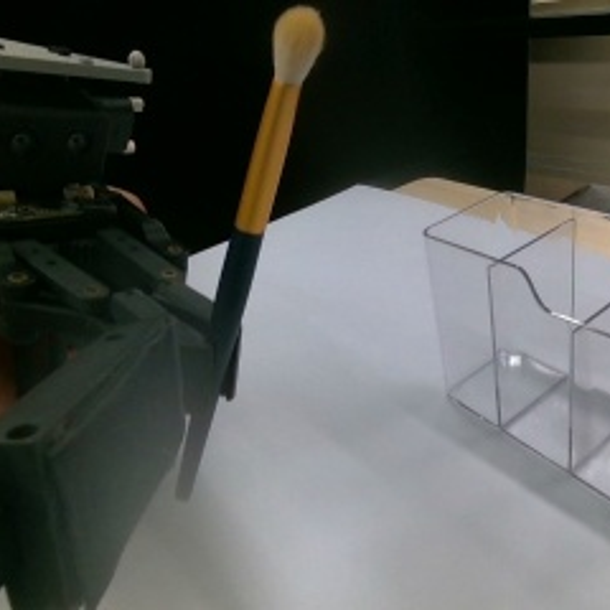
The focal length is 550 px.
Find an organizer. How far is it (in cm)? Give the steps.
Position in the image: (568, 283)
Edge pixels: (546, 459), (607, 217)
Span in the image = √((607 - 546)² + (459 - 217)²) = 250 px
Actual span ≈ 11.2 cm
Depth = focal length × actual span / span in the image = 550 × 11.2 / 250 = 24.6 cm
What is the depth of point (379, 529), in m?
0.24
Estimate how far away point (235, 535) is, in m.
0.25
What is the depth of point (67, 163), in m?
0.20
